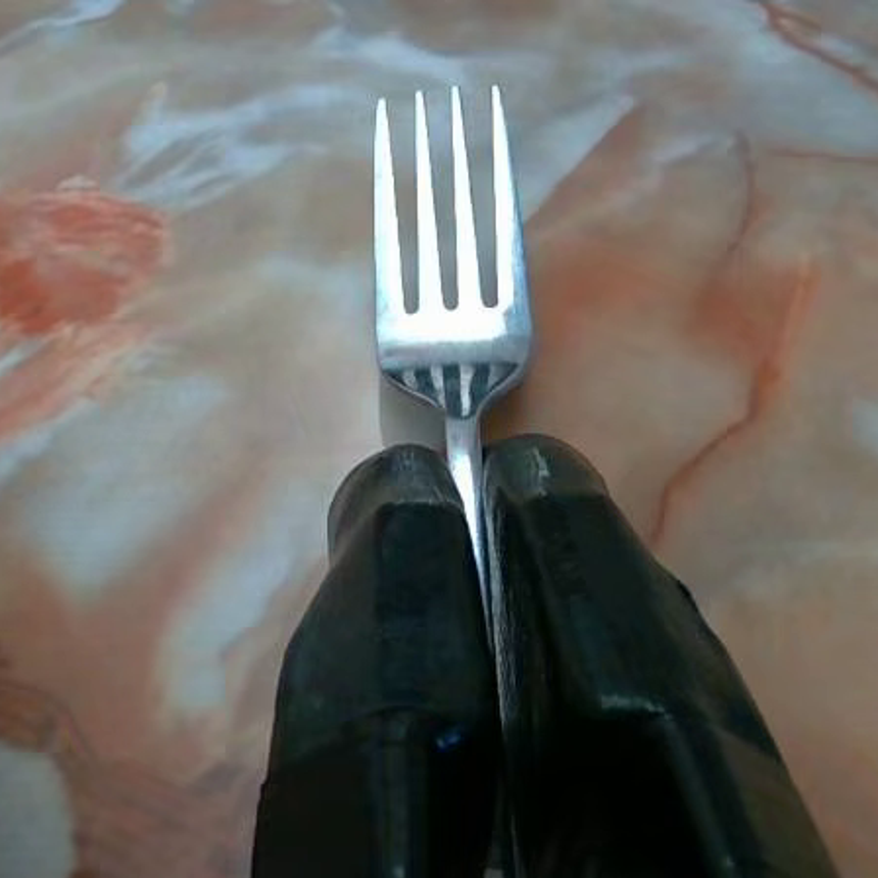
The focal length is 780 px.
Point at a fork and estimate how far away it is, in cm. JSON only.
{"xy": [461, 353], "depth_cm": 12.6}
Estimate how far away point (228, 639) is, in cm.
10.3
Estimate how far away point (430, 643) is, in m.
0.063
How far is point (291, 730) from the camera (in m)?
0.068
